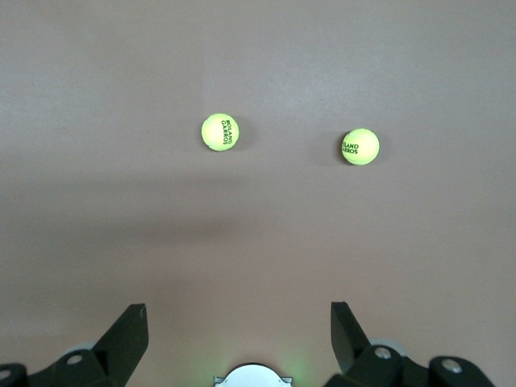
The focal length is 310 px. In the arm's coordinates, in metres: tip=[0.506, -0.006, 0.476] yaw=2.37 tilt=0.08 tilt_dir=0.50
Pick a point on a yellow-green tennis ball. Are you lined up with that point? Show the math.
Yellow-green tennis ball: at (219, 131)
Where the gripper would land: (258, 177)
Error right in the image: about -0.067 m
Error up in the image: about 0.094 m
Image right, in the arm's axes = (cos(yaw), sin(yaw)) = (cos(2.37), sin(2.37)) = (-0.717, 0.697)
Image up, in the arm's axes = (-sin(yaw), cos(yaw)) = (-0.697, -0.717)
Move = error right * image right + error up * image up = -0.067 * (-0.717, 0.697) + 0.094 * (-0.697, -0.717) = (-0.017, -0.114) m
Target = tip + move = (0.506, -0.006) + (-0.017, -0.114) = (0.489, -0.120) m
Distance to move = sqrt((-0.017)^2 + (-0.114)^2) = 0.115 m
Lined up (within 0.02 m)? 0.115 >= 0.02, so no
